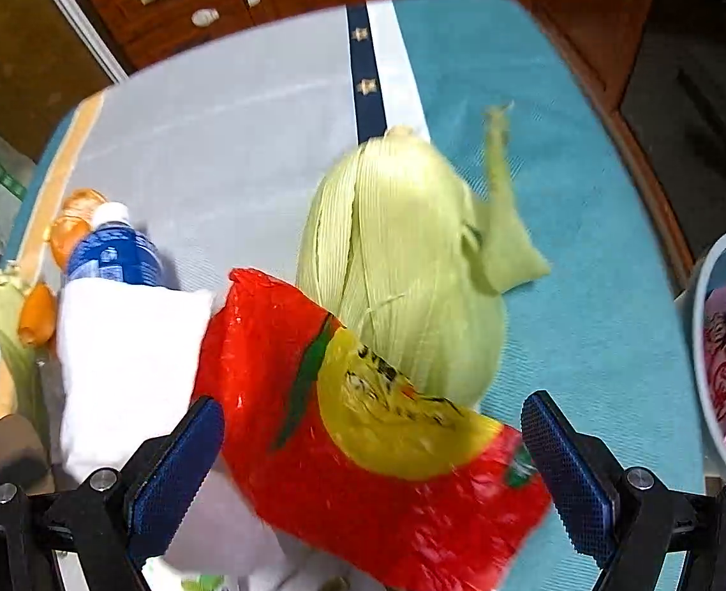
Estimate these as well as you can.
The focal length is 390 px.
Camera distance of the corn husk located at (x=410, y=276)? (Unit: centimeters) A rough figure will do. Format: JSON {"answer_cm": 16}
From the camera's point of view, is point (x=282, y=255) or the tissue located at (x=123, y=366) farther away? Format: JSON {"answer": "point (x=282, y=255)"}
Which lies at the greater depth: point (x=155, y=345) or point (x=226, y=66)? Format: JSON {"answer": "point (x=226, y=66)"}
